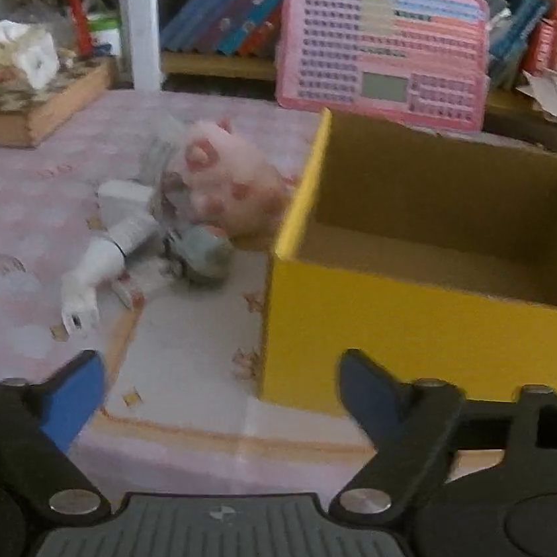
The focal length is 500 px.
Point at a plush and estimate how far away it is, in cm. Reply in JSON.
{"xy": [237, 192], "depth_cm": 40.6}
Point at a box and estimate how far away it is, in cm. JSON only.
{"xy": [16, 118], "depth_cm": 57.8}
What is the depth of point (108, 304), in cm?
37.4
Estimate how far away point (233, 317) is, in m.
0.365
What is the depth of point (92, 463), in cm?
27.9
